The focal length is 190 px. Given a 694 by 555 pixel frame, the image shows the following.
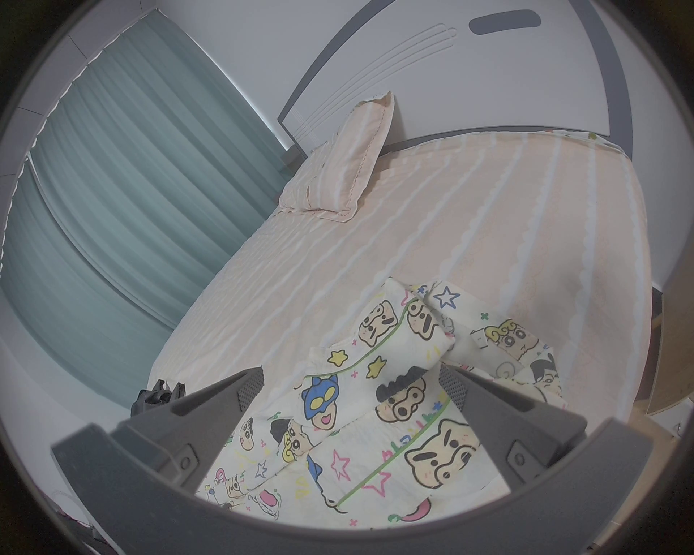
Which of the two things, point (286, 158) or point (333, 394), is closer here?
point (333, 394)

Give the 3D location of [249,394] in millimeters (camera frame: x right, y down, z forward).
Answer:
(-47, 57, 76)

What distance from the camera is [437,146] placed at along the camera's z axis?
0.410 meters

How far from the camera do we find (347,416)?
0.458 feet

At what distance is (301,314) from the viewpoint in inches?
12.19

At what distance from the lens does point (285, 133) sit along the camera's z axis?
1107 mm

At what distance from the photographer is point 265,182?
1.353 m

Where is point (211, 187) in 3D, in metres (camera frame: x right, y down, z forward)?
(-1.001, -0.673, 1.121)

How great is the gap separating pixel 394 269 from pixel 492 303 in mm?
133

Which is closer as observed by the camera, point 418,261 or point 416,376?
point 416,376

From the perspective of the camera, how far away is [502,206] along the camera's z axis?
0.212 metres

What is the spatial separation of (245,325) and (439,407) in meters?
0.422

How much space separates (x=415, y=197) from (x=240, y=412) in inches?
15.59

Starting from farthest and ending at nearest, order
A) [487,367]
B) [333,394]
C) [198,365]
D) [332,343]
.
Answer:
[198,365] → [332,343] → [333,394] → [487,367]

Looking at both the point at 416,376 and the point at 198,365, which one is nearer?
the point at 416,376

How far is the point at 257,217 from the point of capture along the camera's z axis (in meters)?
1.402

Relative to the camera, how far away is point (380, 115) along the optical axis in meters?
0.437

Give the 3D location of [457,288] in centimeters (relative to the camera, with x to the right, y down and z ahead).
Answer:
(12.3, 1.2, 18.9)

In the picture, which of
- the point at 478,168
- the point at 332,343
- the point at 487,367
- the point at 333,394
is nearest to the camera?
the point at 487,367

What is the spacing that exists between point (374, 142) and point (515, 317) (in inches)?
20.93

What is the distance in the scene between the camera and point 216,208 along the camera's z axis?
1194 millimetres

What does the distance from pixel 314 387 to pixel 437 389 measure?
0.388 ft

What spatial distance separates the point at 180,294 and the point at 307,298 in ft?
5.206
